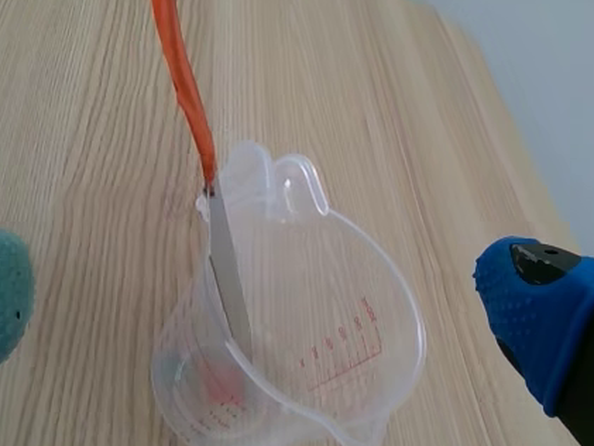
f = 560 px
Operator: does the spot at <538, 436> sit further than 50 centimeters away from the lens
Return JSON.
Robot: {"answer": false}
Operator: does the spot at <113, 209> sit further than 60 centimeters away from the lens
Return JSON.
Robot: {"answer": false}
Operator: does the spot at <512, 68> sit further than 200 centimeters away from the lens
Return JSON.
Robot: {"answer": false}
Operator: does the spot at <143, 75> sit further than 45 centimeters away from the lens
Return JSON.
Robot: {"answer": false}
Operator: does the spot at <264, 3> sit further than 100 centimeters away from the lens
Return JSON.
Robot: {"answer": false}
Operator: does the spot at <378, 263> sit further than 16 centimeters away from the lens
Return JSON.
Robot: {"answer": true}
